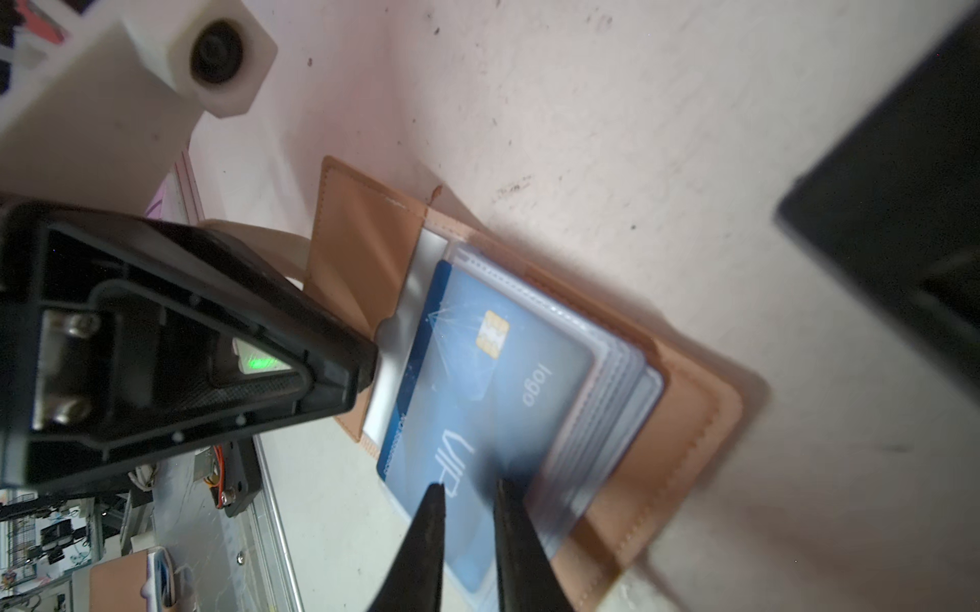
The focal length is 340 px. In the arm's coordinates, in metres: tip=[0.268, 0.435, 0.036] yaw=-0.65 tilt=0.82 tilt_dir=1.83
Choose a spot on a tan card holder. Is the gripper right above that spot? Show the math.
Tan card holder: at (679, 424)
Where the gripper would land: (485, 489)
Error right in the image: about 0.048 m
Error up in the image: about 0.026 m
Image right, in the arm's axes = (cos(yaw), sin(yaw)) = (cos(-0.65), sin(-0.65)) = (0.796, -0.605)
Image up, in the arm's axes = (-sin(yaw), cos(yaw)) = (0.605, 0.796)
Move = error right * image right + error up * image up = 0.048 * (0.796, -0.605) + 0.026 * (0.605, 0.796) = (0.054, -0.008) m
Goal = tip + move = (0.268, 0.435) + (0.054, -0.008) = (0.322, 0.427) m
Distance to move = sqrt(0.054^2 + (-0.008)^2) = 0.055 m
Lined up (within 0.02 m)? 0.055 >= 0.02, so no
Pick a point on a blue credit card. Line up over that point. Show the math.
Blue credit card: at (478, 381)
Where the gripper would land: (485, 489)
Error right in the image: about -0.002 m
Error up in the image: about 0.029 m
Image right, in the arm's axes = (cos(yaw), sin(yaw)) = (cos(-0.65), sin(-0.65)) = (0.796, -0.605)
Image up, in the arm's axes = (-sin(yaw), cos(yaw)) = (0.605, 0.796)
Move = error right * image right + error up * image up = -0.002 * (0.796, -0.605) + 0.029 * (0.605, 0.796) = (0.016, 0.024) m
Goal = tip + move = (0.268, 0.435) + (0.016, 0.024) = (0.284, 0.459) m
Distance to move = sqrt(0.016^2 + 0.024^2) = 0.029 m
Already lined up (within 0.02 m)? 0.029 >= 0.02, so no
